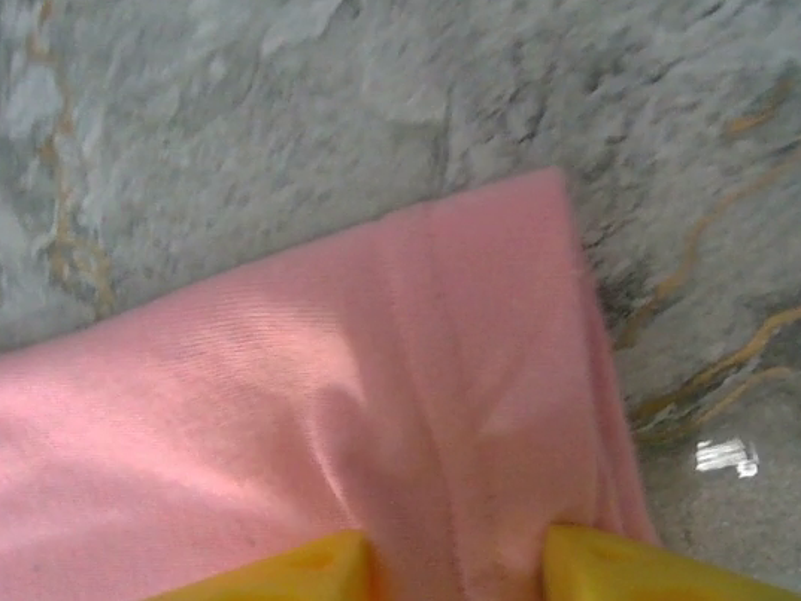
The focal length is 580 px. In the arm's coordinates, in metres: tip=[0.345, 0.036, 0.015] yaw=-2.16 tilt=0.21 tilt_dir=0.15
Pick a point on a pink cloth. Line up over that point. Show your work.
Pink cloth: pixel (397, 378)
Spot straight below the gripper: (463, 553)
Error right in the image ≈ -0.008 m
Error up in the image ≈ 0.033 m
Image right, in the arm's axes = (cos(yaw), sin(yaw)) = (cos(-2.16), sin(-2.16)) = (-0.556, -0.831)
Image up, in the arm's axes = (-sin(yaw), cos(yaw)) = (0.831, -0.556)
Move = error right × image right + error up × image up = -0.008 × (-0.556, -0.831) + 0.033 × (0.831, -0.556) = (0.032, -0.012) m
New position = tip + move = (0.345, 0.036) + (0.032, -0.012) = (0.377, 0.024) m
Distance to move = √(0.032² + (-0.012)²) = 0.034 m
Already lined up (within 0.02 m)? 0.034 ≥ 0.02, so no
